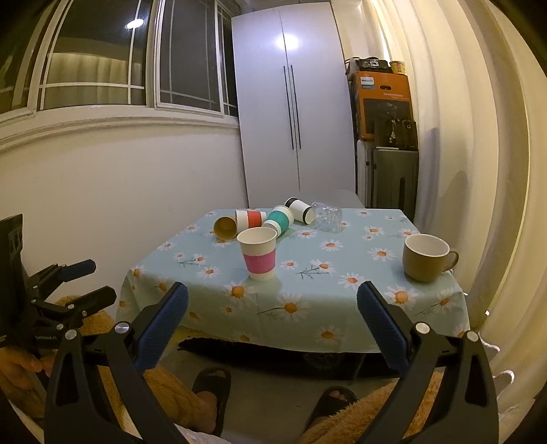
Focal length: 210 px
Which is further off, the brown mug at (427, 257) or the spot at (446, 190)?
The spot at (446, 190)
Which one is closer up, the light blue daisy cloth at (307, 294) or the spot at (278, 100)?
The light blue daisy cloth at (307, 294)
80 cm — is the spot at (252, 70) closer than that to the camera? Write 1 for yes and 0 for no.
0
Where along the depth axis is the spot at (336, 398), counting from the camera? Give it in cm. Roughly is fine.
42 cm
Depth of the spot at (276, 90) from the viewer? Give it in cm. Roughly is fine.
157 cm
